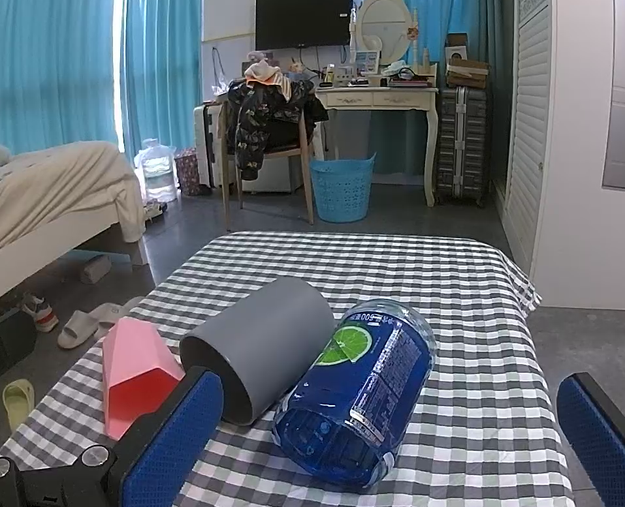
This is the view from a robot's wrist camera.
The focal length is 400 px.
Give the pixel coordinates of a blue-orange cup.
I don't see a blue-orange cup.
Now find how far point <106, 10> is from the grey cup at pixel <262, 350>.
They're about 12.6 feet apart.
